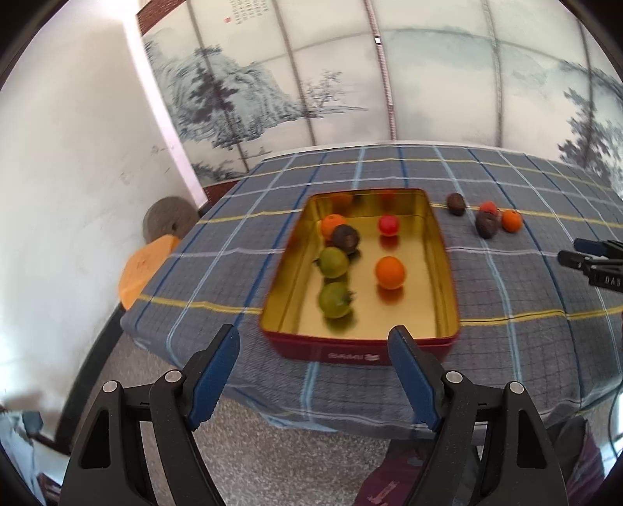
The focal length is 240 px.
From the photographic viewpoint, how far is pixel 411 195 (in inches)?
12.41

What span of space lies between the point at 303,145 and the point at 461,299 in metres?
1.254

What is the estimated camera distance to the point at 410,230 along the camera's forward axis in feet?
1.048

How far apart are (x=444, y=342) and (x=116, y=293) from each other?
168.5cm

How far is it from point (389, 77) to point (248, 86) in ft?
2.562

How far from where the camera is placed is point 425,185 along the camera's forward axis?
1.323 ft

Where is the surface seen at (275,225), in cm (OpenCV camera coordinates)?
(-6.4, -6.5, 40.8)

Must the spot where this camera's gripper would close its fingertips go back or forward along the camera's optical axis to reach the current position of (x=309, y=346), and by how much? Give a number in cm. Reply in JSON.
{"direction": "forward", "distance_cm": 6.1}

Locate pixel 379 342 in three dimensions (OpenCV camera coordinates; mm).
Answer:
(51, 60, 169)

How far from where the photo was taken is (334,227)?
0.318 meters

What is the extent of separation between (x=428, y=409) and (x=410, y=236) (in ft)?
0.923

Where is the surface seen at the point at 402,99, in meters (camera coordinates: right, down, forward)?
(0.365, -0.667, 0.754)

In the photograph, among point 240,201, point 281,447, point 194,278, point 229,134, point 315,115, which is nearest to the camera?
point 194,278

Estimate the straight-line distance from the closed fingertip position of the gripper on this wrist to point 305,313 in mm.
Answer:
133

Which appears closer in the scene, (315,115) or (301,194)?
(301,194)

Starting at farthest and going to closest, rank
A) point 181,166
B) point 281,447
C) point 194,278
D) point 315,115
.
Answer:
point 181,166 → point 315,115 → point 281,447 → point 194,278

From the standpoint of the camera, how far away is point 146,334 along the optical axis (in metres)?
0.291

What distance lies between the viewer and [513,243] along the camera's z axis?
0.253 meters

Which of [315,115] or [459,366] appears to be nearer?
[459,366]

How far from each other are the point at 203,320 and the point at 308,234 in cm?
18.8

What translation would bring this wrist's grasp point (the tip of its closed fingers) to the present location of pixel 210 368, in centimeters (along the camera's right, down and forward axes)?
(-3.7, 0.4, -5.4)

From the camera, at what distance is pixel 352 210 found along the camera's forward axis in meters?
0.360

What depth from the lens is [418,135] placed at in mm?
847

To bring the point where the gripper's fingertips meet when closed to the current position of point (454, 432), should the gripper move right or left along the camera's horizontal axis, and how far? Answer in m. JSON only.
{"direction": "right", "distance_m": 0.039}

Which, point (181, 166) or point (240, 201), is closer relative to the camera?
point (240, 201)

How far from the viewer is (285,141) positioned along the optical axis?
1.252 metres

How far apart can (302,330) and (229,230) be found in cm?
27.7
